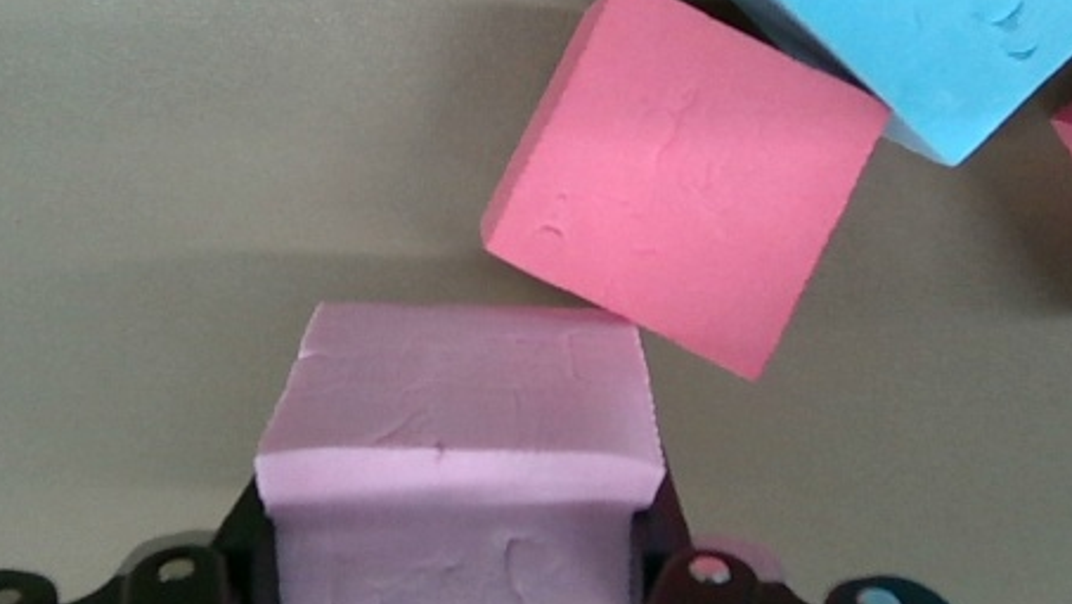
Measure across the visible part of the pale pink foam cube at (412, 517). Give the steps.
True span ≈ 5.2 cm
Opposite edges: (273, 517), (630, 517)
Span in the image = 630 − 273 = 357 px
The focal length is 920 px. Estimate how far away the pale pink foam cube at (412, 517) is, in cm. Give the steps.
Depth = focal length × true span / span in the image = 920 × 5.2 / 357 = 13.4 cm
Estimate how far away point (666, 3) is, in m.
0.175
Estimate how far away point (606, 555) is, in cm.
13.2
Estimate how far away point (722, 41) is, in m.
0.176
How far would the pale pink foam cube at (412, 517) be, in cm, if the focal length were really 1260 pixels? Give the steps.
Depth = focal length × true span / span in the image = 1260 × 5.2 / 357 = 18.4 cm
